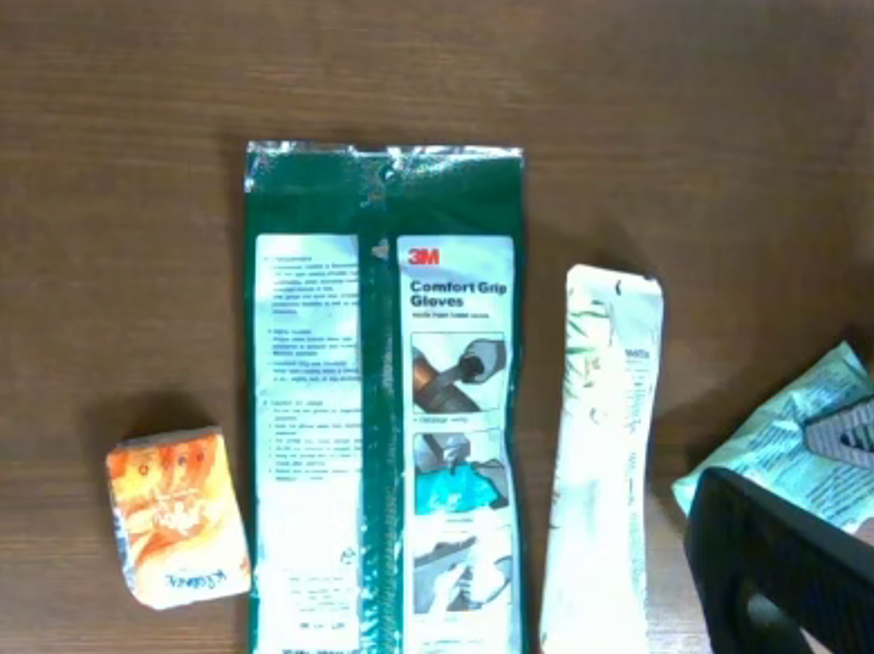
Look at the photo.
Taken left-right from the claw, the small orange packet at [180, 531] is located 7 centimetres to the left.
Distance from the fingertips to the dark green packet at [384, 225]: 28 centimetres.
The estimated depth of the small orange packet at [180, 531] from the camera is 33 centimetres.
